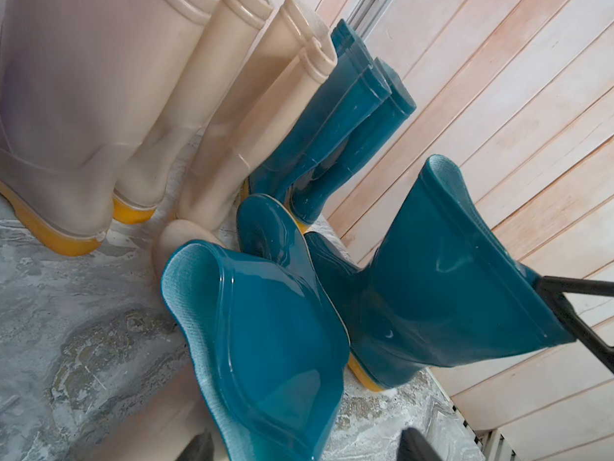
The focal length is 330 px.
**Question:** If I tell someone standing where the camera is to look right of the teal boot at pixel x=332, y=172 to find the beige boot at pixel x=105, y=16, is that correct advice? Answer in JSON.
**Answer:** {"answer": "no"}

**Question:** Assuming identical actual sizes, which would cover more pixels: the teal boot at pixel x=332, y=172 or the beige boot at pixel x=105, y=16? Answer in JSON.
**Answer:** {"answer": "the beige boot"}

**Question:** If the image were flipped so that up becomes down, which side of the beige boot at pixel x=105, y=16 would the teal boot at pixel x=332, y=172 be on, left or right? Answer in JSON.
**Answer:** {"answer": "right"}

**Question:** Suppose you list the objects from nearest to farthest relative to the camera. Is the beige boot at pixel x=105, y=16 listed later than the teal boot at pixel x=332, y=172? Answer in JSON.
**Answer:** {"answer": "no"}

